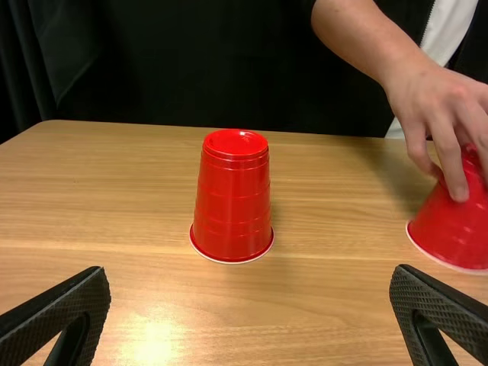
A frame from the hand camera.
To grasp the cup at (231, 232), the gripper must open about 7 centimeters.
The real-world length of the cup at (231, 232) comes to approximately 13 centimeters.
Looking through the camera, the cup at (231, 232) is about 29 centimeters away.
